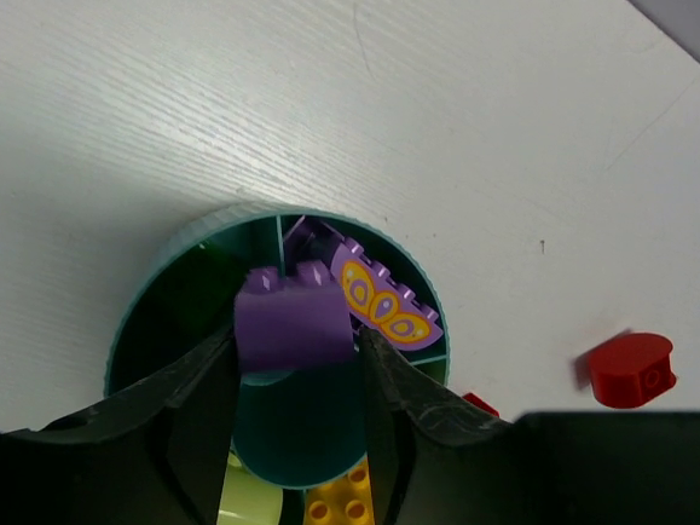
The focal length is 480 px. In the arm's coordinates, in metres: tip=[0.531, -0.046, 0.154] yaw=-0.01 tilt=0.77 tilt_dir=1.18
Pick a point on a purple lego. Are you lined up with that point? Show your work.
Purple lego: at (293, 319)
Where the gripper would land if lowered straight down: (299, 338)
Gap right in the picture ≈ -0.002 m
Gap up in the picture ≈ 0.006 m
Picture right, in the arm's axes = (cos(yaw), sin(yaw)) = (cos(-0.01), sin(-0.01)) = (1.000, -0.010)
Picture up, in the arm's axes = (-sin(yaw), cos(yaw)) = (0.010, 1.000)
Move = gap right × picture right + gap up × picture up = -0.002 × (1.000, -0.010) + 0.006 × (0.010, 1.000) = (-0.002, 0.006) m
Goal = tip + move = (0.531, -0.046) + (-0.002, 0.006) = (0.529, -0.040) m
Length of the move = √((-0.002)² + 0.006²) = 0.006 m
Lined up (within 0.02 m)? 0.006 < 0.02, so yes
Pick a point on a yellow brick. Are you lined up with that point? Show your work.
Yellow brick: at (337, 523)
Where the gripper would land if lowered straight down: (299, 338)
Gap right in the picture ≈ 0.024 m
Gap up in the picture ≈ -0.089 m
Picture right, in the arm's axes = (cos(yaw), sin(yaw)) = (cos(-0.01), sin(-0.01)) = (1.000, -0.010)
Picture up, in the arm's axes = (-sin(yaw), cos(yaw)) = (0.010, 1.000)
Move = gap right × picture right + gap up × picture up = 0.024 × (1.000, -0.010) + (-0.089) × (0.010, 1.000) = (0.023, -0.089) m
Goal = tip + move = (0.531, -0.046) + (0.023, -0.089) = (0.554, -0.135) m
Length of the move = √(0.023² + (-0.089)²) = 0.092 m
Lined up (within 0.02 m)? 0.092 ≥ 0.02, so no
